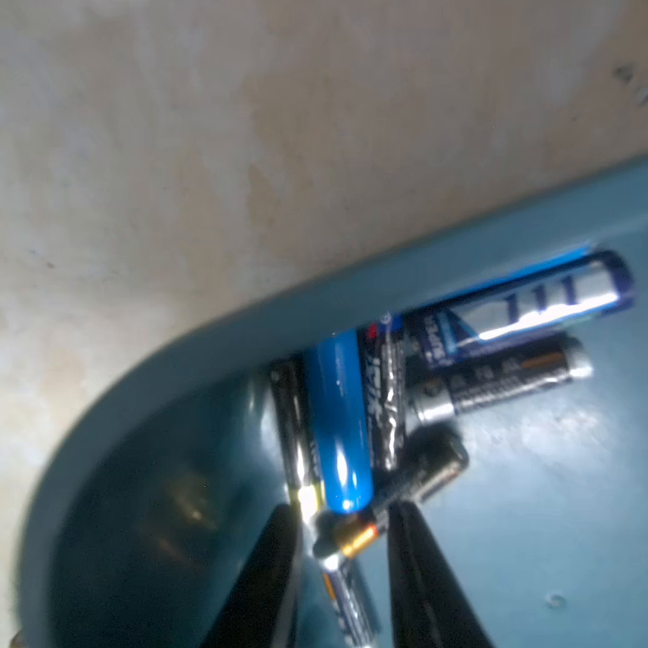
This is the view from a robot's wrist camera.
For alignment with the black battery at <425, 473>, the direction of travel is right.
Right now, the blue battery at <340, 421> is 0.02 meters from the gripper tips.
